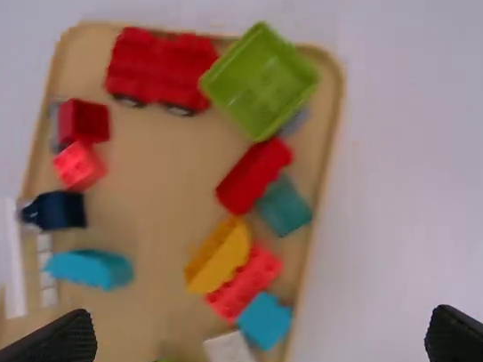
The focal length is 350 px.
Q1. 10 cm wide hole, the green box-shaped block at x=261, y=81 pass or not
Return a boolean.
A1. True

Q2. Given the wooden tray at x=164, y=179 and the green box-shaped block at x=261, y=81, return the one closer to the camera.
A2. green box-shaped block

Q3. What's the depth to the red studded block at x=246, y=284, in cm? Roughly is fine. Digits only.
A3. 27

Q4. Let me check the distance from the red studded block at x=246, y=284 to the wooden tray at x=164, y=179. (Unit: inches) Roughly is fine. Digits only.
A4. 5

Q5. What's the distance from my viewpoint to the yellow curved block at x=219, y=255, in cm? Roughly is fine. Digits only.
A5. 25

